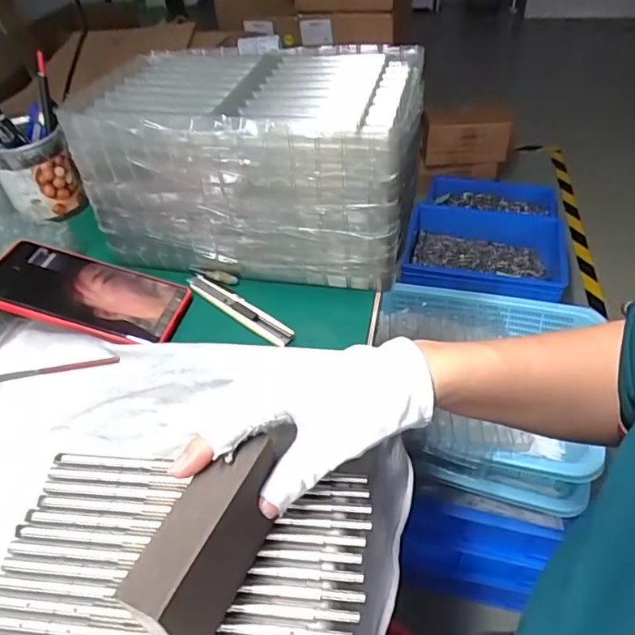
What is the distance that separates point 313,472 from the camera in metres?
0.290

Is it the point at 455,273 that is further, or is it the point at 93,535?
the point at 455,273

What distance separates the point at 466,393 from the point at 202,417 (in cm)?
18.3

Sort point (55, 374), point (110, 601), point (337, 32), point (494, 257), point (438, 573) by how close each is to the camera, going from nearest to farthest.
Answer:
point (110, 601), point (55, 374), point (438, 573), point (494, 257), point (337, 32)

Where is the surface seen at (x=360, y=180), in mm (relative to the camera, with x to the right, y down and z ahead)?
(32, -102, 396)

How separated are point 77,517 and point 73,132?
29.0 cm

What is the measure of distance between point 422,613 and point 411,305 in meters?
0.721

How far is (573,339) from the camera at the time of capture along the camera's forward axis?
0.352 m

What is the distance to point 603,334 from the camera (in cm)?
35.3

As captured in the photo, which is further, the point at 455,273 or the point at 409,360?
the point at 455,273

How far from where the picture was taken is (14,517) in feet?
1.097

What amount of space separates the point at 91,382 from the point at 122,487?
0.104 m

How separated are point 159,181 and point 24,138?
194 mm

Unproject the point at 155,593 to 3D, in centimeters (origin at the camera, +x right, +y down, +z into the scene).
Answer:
(-6.9, 11.7, 22.5)

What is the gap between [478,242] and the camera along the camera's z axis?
1.483 metres

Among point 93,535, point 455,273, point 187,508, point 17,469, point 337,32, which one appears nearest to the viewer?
point 187,508

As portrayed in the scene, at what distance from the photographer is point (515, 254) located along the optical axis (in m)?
1.455

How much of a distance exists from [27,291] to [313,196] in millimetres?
246

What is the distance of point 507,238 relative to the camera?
1.470m

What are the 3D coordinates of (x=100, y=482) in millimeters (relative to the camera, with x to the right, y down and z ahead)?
(-142, 108, 349)

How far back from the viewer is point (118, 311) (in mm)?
442

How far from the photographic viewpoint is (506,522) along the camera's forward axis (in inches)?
29.42

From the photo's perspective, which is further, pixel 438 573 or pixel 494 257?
pixel 494 257
